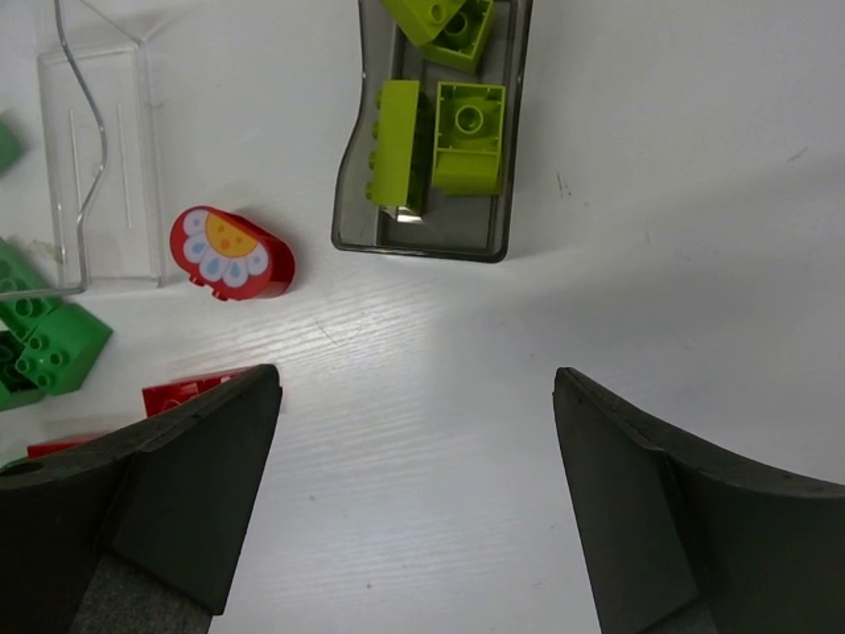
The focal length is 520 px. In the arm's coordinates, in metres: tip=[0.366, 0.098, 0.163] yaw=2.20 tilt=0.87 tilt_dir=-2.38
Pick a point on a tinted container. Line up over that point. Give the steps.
Tinted container: pixel (456, 235)
Spot straight below the gripper: (466, 344)
Offset right in the image ≈ -0.006 m
Offset up in the image ≈ 0.061 m
Image right, in the arm's axes = (cos(yaw), sin(yaw)) = (cos(2.20), sin(2.20)) = (-0.589, 0.808)
Image up, in the arm's axes = (-sin(yaw), cos(yaw)) = (-0.808, -0.589)
Move = offset right × image right + offset up × image up = -0.006 × (-0.589, 0.808) + 0.061 × (-0.808, -0.589) = (-0.046, -0.041) m
New position = tip + move = (0.366, 0.098) + (-0.046, -0.041) = (0.320, 0.057) m
Length of the move = √((-0.046)² + (-0.041)²) = 0.062 m
Lined up already (within 0.02 m)? 0.062 ≥ 0.02, so no
